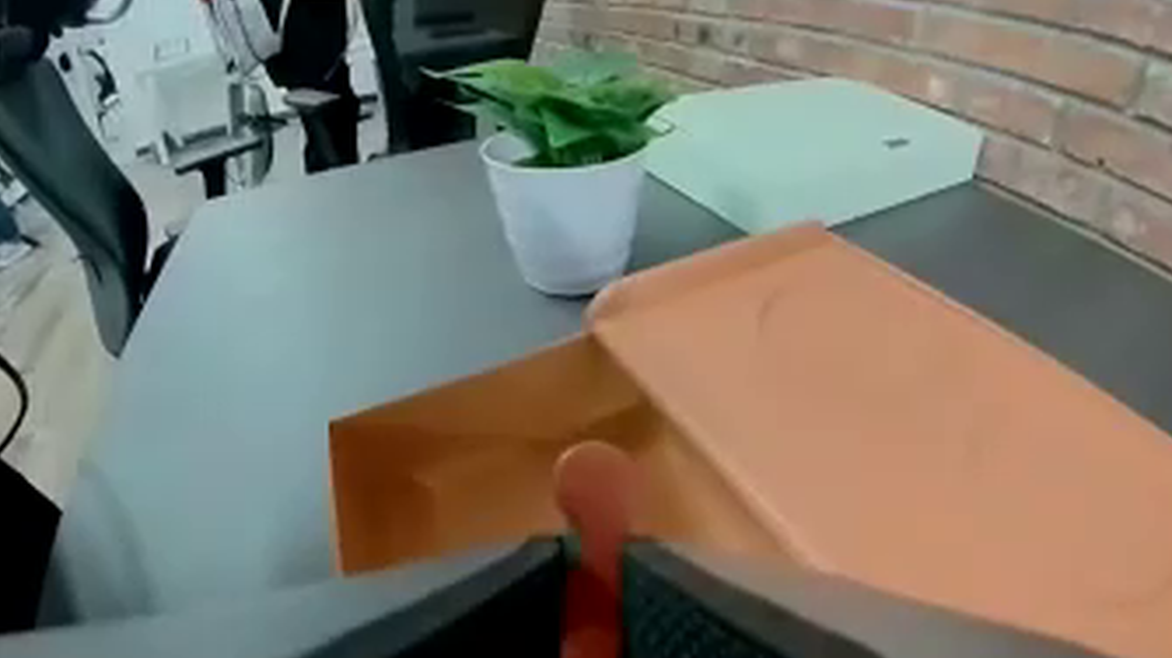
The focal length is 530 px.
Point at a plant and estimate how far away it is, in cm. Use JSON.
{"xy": [568, 110], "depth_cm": 31.1}
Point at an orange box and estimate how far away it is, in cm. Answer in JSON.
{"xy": [474, 439], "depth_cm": 23.9}
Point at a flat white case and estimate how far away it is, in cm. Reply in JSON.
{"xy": [823, 145], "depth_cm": 46.1}
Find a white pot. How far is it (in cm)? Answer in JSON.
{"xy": [568, 222], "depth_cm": 34.0}
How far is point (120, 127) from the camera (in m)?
2.932
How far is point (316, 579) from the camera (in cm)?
20.1
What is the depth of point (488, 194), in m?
0.548
